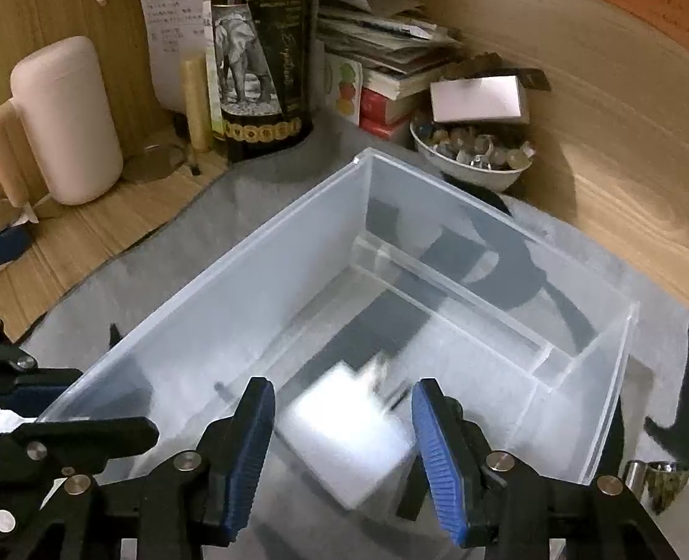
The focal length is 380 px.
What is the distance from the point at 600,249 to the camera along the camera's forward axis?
0.897 feet

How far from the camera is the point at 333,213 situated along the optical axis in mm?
195

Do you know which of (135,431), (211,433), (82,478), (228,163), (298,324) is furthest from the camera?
(228,163)

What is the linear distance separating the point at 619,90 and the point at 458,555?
354 millimetres

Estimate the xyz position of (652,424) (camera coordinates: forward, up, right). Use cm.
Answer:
(17.7, -9.3, 20.7)

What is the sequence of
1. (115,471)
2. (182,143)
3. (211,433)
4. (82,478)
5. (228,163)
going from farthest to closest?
(182,143)
(228,163)
(115,471)
(211,433)
(82,478)

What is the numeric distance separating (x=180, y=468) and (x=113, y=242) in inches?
10.22

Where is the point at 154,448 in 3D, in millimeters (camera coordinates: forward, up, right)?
(161, -84, -96)

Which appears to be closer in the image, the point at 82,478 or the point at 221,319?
the point at 82,478

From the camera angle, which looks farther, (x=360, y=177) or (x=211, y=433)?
(x=360, y=177)

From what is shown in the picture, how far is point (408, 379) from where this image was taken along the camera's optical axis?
19.8 cm

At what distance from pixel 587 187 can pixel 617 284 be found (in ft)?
0.34

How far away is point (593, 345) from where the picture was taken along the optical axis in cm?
16.8

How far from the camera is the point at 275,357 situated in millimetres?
202

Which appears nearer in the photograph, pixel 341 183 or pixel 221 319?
pixel 221 319

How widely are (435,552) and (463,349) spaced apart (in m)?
0.12

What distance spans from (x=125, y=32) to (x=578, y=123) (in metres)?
0.44

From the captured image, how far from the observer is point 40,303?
0.22 meters

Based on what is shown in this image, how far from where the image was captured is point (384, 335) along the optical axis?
215 mm

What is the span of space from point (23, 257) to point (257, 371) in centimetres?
25.7

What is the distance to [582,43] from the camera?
22.7 cm

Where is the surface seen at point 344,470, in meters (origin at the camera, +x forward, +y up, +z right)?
(0.164, -0.090, 0.000)

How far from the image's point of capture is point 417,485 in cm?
16.1
